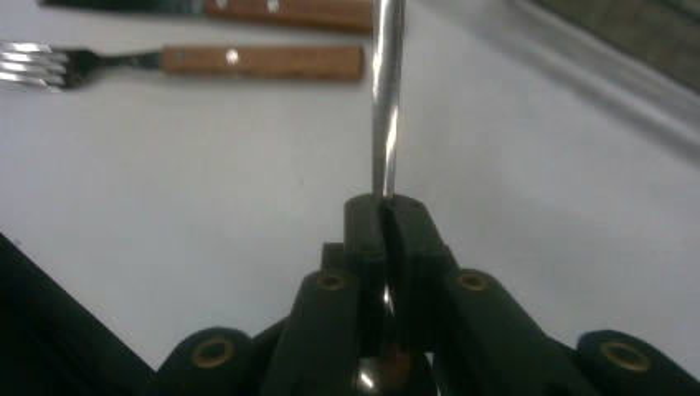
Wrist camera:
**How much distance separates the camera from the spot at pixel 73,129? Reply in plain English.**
The range from the camera to the spot at pixel 73,129 is 18.7 cm.

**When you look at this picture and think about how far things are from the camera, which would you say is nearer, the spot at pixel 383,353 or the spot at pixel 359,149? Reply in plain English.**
Measured from the camera, the closer of the spot at pixel 383,353 and the spot at pixel 359,149 is the spot at pixel 383,353.

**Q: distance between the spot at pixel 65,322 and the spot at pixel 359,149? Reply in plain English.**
The direct distance between the spot at pixel 65,322 and the spot at pixel 359,149 works out to 16.7 cm.

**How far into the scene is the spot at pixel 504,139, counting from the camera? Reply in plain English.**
Seen from the camera, the spot at pixel 504,139 lies at a depth of 15.6 cm.

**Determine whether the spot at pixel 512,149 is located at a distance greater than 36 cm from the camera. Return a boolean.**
false

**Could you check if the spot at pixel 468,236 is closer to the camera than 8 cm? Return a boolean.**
false

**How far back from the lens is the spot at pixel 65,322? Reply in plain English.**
The distance from the camera to the spot at pixel 65,322 comes out to 17.5 cm.

